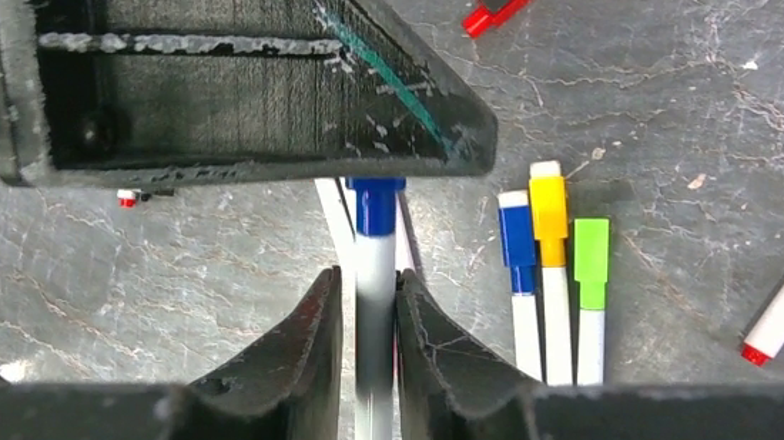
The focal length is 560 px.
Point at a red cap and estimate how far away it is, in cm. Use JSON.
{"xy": [750, 353], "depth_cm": 19.2}
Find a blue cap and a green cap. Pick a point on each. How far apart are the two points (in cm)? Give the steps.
Blue cap: pixel (515, 221), depth ≈ 21.9 cm
Green cap: pixel (592, 229), depth ≈ 20.7 cm
Offset in the image plane ≈ 2.6 cm
Depth offset = 21.9 − 20.7 = 1.2 cm
Total distance = √(offset in the image plane² + depth offset²) = √(2.6² + 1.2²) = 2.9 cm
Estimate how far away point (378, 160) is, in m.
0.104
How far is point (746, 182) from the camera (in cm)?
20.0
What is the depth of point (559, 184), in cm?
21.2
